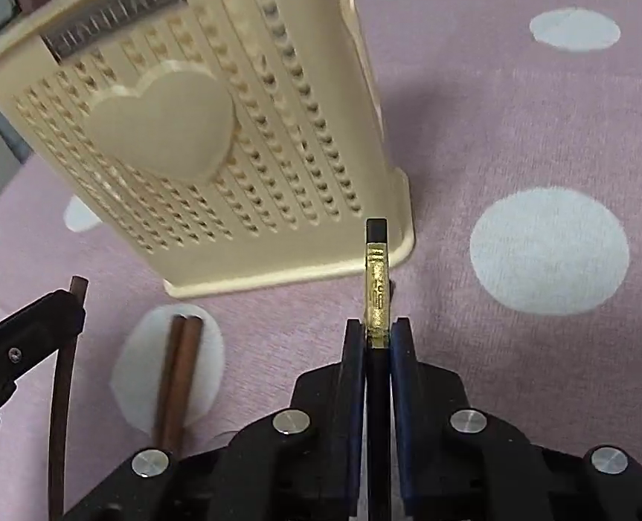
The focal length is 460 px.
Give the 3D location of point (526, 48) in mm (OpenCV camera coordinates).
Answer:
(137, -143, 263)

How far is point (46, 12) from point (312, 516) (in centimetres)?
14.6

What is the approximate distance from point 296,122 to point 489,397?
116 millimetres

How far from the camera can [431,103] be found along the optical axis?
258 millimetres

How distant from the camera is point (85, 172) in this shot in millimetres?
162

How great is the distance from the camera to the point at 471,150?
0.737 ft

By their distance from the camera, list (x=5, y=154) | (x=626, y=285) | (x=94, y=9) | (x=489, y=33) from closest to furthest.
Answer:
1. (x=94, y=9)
2. (x=626, y=285)
3. (x=489, y=33)
4. (x=5, y=154)

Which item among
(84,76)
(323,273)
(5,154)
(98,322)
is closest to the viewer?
(84,76)

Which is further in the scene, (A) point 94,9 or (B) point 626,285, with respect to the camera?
(B) point 626,285

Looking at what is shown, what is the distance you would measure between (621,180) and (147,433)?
0.252 m

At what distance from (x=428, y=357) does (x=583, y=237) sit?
0.085m

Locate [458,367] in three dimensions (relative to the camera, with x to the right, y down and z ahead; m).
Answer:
(0.051, 0.041, 0.163)

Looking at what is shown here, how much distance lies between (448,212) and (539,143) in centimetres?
6.5

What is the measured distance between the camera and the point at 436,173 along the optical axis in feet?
0.733

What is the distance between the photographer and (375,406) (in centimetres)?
11.5

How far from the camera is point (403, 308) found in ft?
0.611

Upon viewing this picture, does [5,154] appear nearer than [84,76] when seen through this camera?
No

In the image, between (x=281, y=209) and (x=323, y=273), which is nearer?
(x=281, y=209)

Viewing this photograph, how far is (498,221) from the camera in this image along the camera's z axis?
194 mm

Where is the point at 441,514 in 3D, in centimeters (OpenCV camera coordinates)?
(1.9, 4.4, 6.8)

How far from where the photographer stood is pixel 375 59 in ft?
1.014

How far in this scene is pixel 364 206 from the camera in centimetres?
17.4

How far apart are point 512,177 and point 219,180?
137 millimetres
